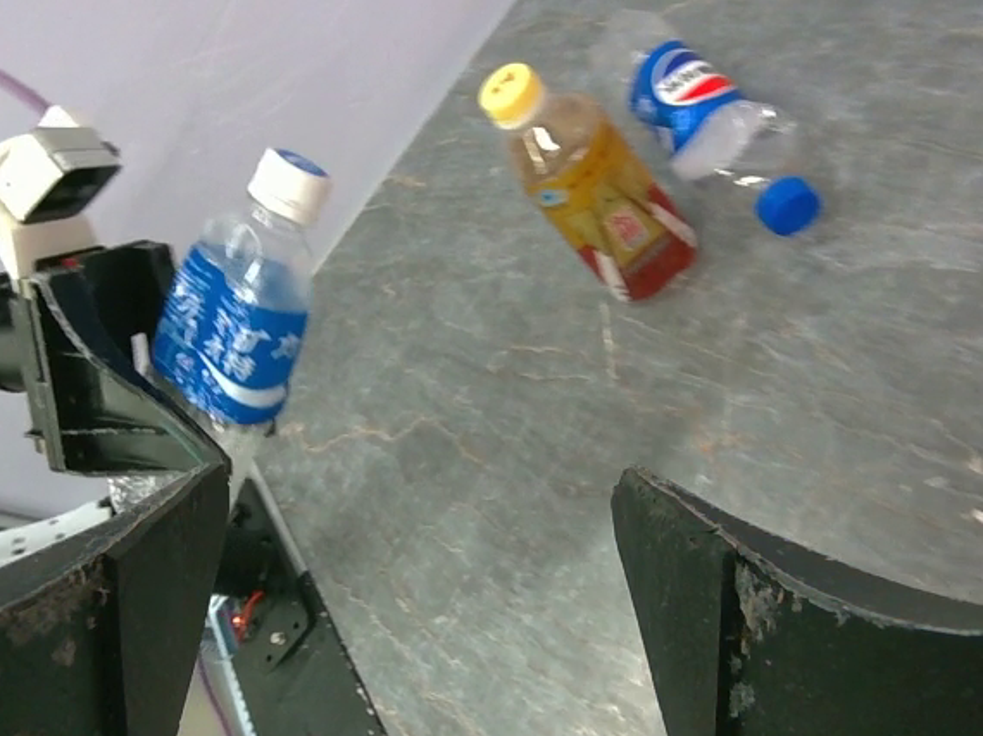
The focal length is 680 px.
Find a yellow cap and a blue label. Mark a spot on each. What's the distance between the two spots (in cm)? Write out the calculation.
Yellow cap: pixel (513, 90), depth ≈ 34.7 cm
Blue label: pixel (226, 352), depth ≈ 30.7 cm
Offset across the image ≈ 19.3 cm
Depth offset = 34.7 − 30.7 = 4.0 cm
Total distance = √(offset across the image² + depth offset²) = √(19.3² + 4.0²) = 19.7 cm
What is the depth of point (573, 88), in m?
0.591
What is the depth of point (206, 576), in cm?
13.5
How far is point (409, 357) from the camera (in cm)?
60.7
